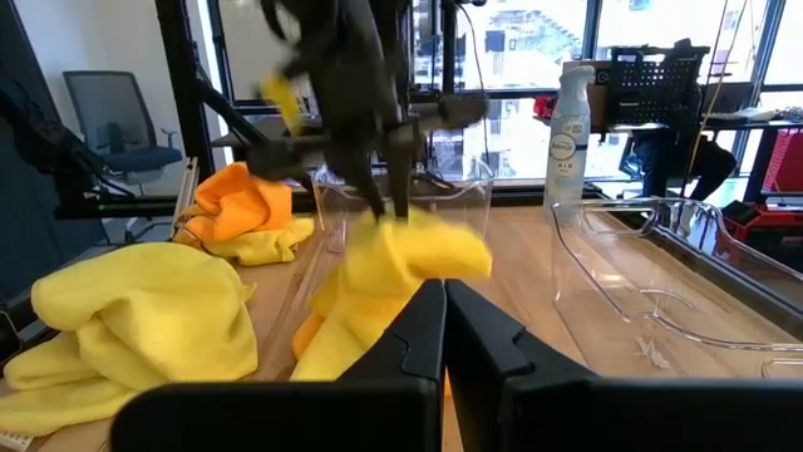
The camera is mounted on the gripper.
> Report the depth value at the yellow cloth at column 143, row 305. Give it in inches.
Estimated at 13.2 inches.
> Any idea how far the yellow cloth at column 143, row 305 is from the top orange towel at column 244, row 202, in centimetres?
About 27.2 centimetres, straight-line.
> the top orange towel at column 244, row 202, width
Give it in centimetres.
Around 13.0 centimetres across.
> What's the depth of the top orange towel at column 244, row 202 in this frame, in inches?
23.1 inches.
